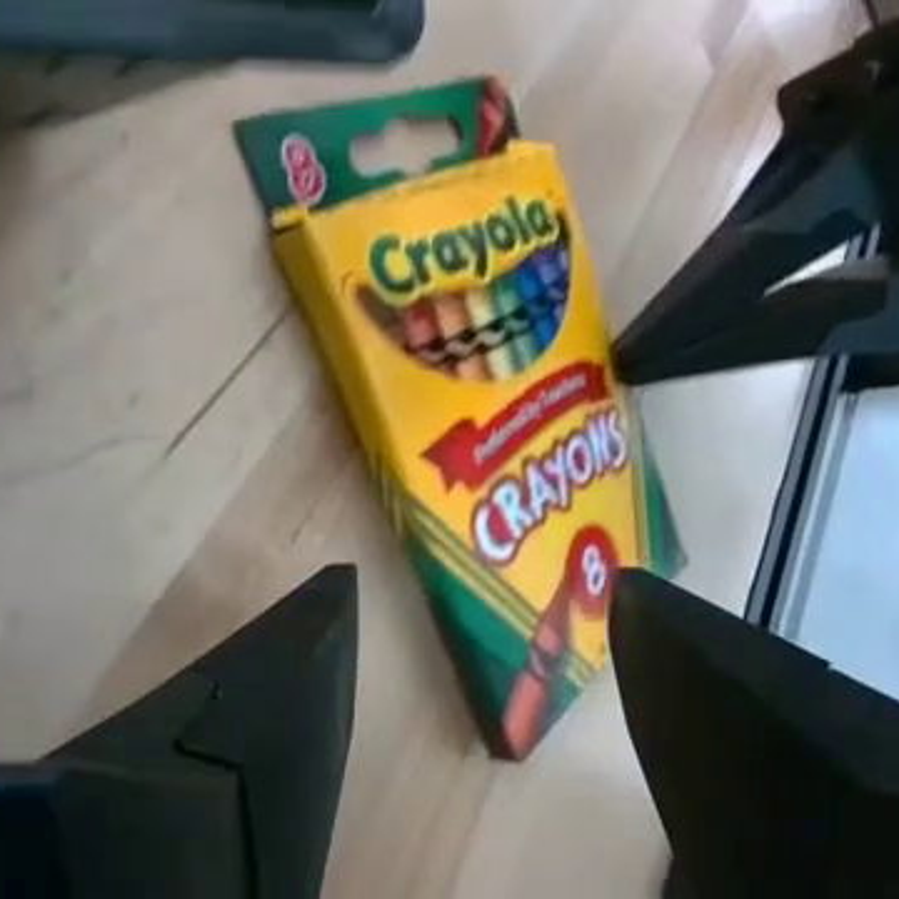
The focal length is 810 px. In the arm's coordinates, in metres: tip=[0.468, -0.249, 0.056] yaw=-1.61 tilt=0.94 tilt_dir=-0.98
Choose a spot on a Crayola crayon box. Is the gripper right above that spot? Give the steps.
Crayola crayon box: pixel (435, 260)
Spot straight below the gripper: (338, 595)
Gap right in the image ≈ 0.011 m
Gap up in the image ≈ 0.056 m
Image right, in the arm's axes = (cos(yaw), sin(yaw)) = (cos(-1.61), sin(-1.61)) = (-0.039, -0.999)
Image up, in the arm's axes = (-sin(yaw), cos(yaw)) = (0.999, -0.039)
Move = gap right × image right + gap up × image up = 0.011 × (-0.039, -0.999) + 0.056 × (0.999, -0.039) = (0.056, -0.013) m
Target = tip + move = (0.468, -0.249) + (0.056, -0.013) = (0.524, -0.262) m
Length of the move = √(0.056² + (-0.013)²) = 0.057 m
Lined up (within 0.02 m)? 0.057 ≥ 0.02, so no
